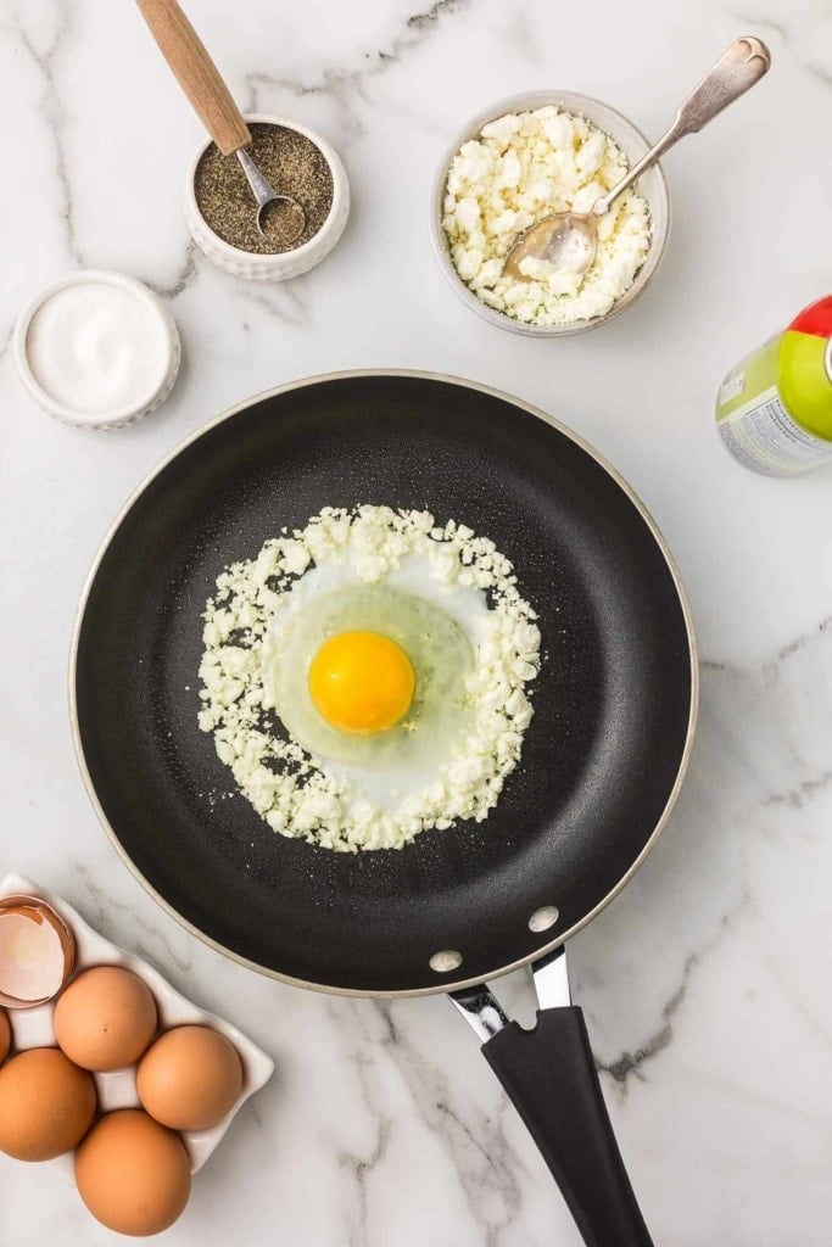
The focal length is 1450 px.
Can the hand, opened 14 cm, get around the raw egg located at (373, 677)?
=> Yes.
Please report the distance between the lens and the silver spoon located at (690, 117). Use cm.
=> Approx. 55.9 cm.
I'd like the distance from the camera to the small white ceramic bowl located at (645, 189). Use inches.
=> Approx. 23.3 in.
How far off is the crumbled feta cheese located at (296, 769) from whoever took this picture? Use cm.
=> Approx. 60.6 cm.
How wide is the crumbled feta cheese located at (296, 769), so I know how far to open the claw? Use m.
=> Approx. 0.145 m.
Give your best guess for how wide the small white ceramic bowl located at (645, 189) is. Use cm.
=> Approx. 9.8 cm.
